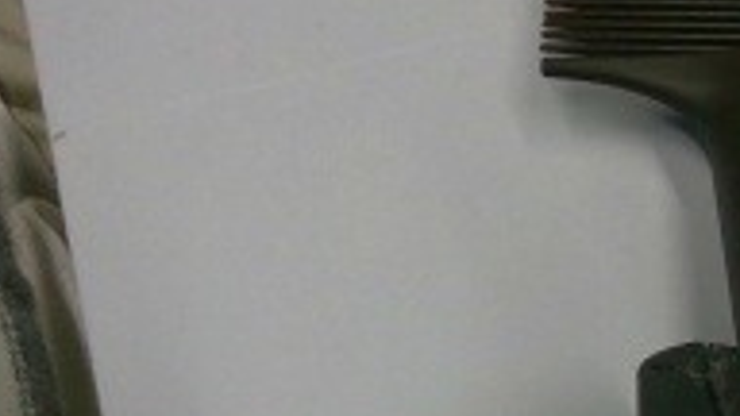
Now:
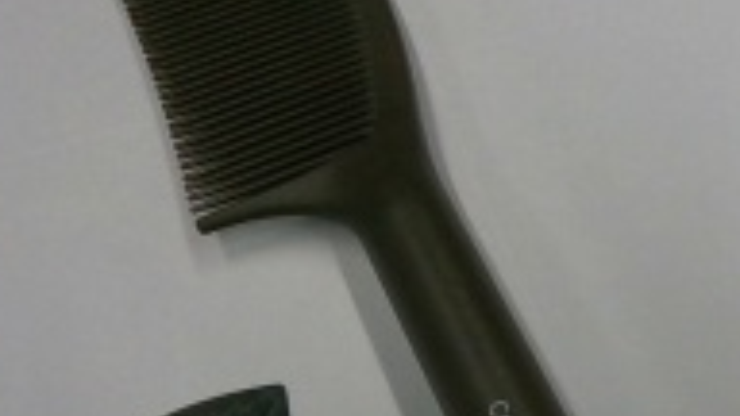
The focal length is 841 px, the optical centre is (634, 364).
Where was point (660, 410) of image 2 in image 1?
out of view
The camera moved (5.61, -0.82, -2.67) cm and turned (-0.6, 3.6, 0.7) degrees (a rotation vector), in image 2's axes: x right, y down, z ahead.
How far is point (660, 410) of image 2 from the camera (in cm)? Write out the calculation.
Match in image 1: out of view, so can't triangulate
Depth: about 16.3 cm
